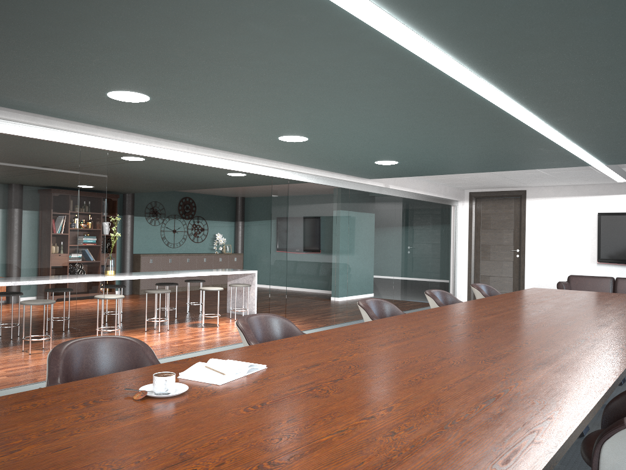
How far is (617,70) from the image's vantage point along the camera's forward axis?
2629 mm

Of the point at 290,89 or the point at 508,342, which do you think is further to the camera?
the point at 290,89

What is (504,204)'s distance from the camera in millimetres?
9834

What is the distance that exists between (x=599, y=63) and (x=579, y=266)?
7.31m

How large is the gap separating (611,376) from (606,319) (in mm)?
1722

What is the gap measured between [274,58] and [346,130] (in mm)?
1673

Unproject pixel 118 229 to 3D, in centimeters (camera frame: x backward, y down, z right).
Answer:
(-1108, -12, -397)

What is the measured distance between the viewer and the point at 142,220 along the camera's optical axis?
11527 mm

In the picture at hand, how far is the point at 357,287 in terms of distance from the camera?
744 cm

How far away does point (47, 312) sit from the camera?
403 cm

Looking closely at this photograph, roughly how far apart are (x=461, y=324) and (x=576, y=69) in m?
1.49

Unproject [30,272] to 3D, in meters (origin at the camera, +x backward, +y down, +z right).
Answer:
(-3.94, 0.27, -2.05)

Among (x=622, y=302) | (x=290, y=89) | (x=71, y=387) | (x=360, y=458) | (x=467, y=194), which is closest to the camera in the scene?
(x=360, y=458)

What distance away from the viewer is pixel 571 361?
2.22m

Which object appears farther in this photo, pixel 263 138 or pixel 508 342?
pixel 263 138

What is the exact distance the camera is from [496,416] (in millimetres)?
1490

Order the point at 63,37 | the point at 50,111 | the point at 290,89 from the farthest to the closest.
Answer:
the point at 50,111
the point at 290,89
the point at 63,37

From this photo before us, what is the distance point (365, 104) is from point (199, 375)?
2.16m

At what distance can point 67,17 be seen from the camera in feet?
6.97

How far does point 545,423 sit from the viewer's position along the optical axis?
4.72 feet

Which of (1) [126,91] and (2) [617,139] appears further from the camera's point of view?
(2) [617,139]

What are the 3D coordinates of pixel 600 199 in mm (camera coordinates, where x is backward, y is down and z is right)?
(-8864, -585, 4693)

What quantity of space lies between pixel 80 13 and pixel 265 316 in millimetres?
1740
